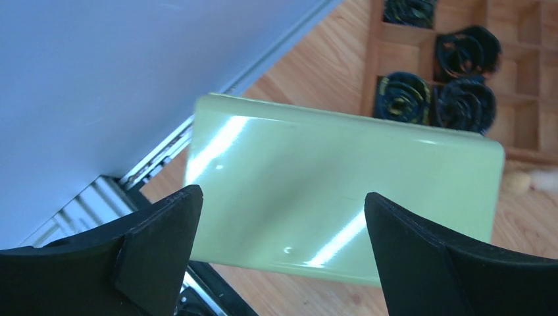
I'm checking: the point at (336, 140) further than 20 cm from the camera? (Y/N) Y
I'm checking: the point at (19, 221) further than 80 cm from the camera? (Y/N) N
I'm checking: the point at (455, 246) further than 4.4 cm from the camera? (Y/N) Y
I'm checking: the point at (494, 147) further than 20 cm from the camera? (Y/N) Y
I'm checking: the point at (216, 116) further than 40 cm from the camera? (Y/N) N
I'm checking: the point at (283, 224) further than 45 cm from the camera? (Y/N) N
